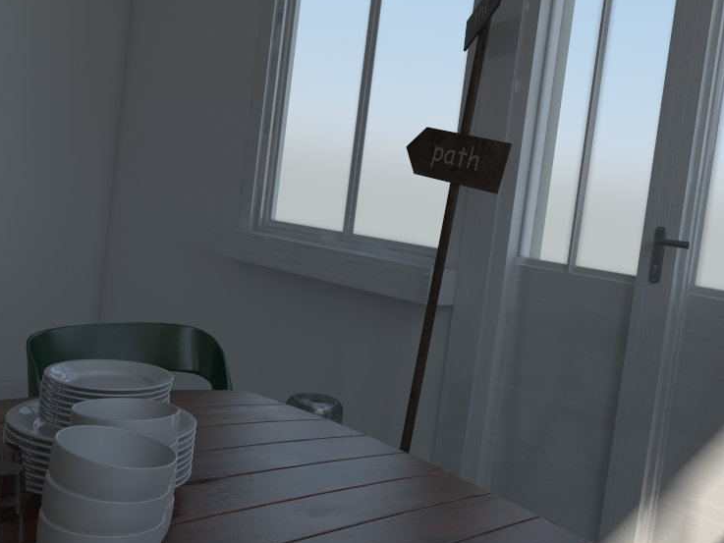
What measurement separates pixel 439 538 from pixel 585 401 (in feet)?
5.32

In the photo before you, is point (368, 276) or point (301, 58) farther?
point (301, 58)

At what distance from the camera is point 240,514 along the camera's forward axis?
4.63 ft

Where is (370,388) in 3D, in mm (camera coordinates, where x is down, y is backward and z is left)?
(484, -3616, -37)

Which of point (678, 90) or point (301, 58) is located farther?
point (301, 58)

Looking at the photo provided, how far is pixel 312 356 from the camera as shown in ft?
12.8

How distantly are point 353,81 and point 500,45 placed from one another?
0.90 metres

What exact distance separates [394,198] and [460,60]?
631 millimetres

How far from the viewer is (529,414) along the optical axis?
3069mm

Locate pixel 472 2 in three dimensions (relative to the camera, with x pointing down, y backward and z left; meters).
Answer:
(-1.05, -3.36, -0.43)

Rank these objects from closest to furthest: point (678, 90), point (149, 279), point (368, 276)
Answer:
point (678, 90) → point (368, 276) → point (149, 279)

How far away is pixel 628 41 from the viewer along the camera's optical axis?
112 inches

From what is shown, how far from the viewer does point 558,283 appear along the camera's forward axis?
9.82 feet

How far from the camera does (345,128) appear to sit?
3888 millimetres

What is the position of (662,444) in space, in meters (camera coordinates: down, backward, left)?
(0.54, -2.68, -0.93)

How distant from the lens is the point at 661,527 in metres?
2.68

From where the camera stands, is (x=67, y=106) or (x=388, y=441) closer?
(x=388, y=441)

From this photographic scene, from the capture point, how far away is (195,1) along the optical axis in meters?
4.75

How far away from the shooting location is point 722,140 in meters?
2.59

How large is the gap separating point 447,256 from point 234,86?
174cm

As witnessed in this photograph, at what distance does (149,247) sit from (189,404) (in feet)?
10.2

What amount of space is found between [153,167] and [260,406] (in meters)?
3.19

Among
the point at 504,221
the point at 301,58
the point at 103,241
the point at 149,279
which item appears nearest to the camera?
the point at 504,221
